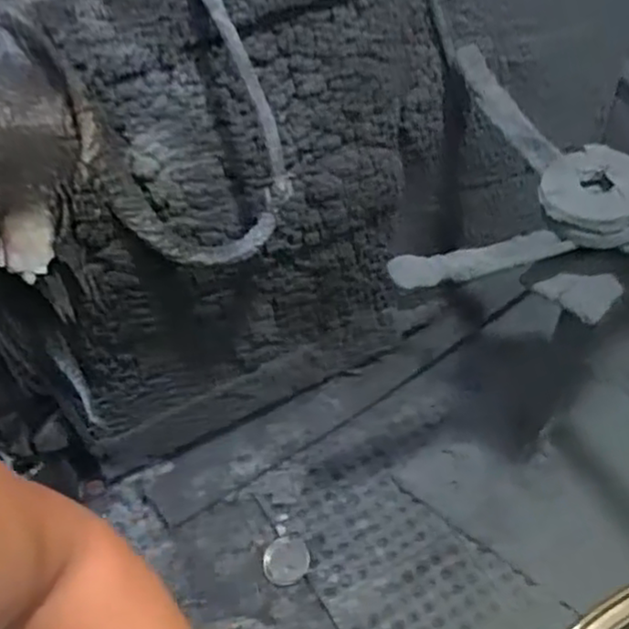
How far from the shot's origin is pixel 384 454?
1.66 meters

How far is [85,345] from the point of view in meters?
1.22

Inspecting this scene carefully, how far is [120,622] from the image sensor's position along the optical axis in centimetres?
43.1

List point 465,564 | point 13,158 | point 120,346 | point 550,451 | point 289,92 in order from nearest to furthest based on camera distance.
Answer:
point 13,158 < point 289,92 < point 120,346 < point 465,564 < point 550,451

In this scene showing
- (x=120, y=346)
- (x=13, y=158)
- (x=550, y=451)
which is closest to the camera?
(x=13, y=158)

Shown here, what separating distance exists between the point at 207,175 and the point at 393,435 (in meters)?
0.81

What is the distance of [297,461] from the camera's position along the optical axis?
1.65 m

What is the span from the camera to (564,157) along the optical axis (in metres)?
1.13

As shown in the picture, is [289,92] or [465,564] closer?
[289,92]

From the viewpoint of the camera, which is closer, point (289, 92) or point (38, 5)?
point (38, 5)

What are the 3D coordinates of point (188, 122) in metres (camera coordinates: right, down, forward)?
(-0.164, -0.252, 1.060)

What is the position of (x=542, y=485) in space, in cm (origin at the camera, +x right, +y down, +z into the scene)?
(51.1, 38.2, 154.9)

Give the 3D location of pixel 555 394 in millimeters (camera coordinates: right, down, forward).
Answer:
(587, 195, 1706)

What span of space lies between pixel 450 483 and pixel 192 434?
0.58m

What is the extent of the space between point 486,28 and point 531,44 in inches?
4.88

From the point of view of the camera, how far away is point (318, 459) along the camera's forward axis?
165.8 centimetres

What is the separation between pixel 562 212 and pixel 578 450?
2.464ft

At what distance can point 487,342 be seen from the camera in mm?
1801

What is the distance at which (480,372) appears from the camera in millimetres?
1761

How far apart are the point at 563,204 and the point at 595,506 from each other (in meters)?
0.76

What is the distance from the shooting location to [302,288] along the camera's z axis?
144.3 cm

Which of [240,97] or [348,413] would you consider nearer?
[240,97]

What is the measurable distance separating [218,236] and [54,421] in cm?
50.9
